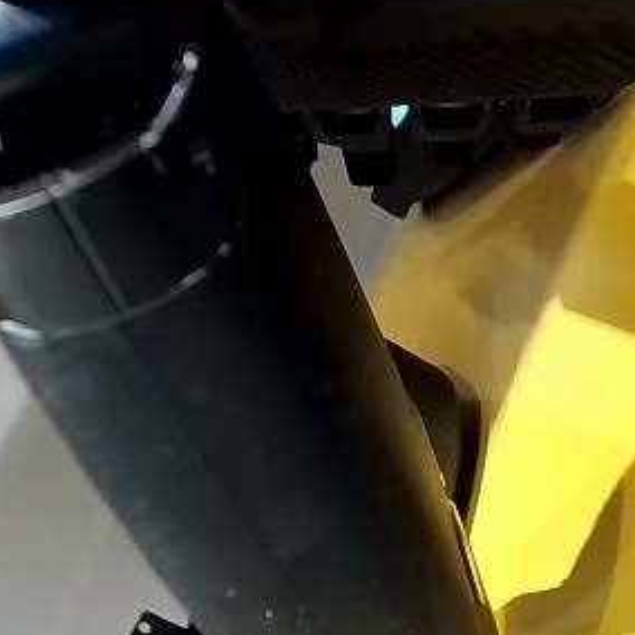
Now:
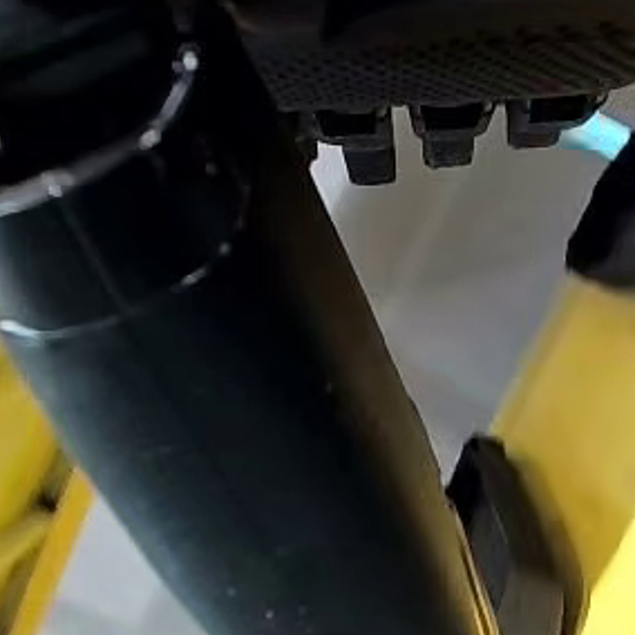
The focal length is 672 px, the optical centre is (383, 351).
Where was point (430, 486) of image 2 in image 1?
on the gripper
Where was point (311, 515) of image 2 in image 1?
on the gripper
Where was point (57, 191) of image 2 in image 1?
on the gripper
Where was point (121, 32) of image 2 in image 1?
on the gripper
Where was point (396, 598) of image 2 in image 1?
on the gripper
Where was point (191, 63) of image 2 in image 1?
on the gripper
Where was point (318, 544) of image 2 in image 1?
on the gripper
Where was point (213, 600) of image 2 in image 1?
on the gripper
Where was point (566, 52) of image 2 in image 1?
on the gripper
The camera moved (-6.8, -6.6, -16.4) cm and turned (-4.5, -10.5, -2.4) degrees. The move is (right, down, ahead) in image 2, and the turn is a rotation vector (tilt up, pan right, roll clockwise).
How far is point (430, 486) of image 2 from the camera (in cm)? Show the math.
In image 1: it moves with the camera, so can't triangulate
Depth ≈ 7.0 cm
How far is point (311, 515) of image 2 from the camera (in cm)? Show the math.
In image 1: it moves with the camera, so can't triangulate
Depth ≈ 6.0 cm
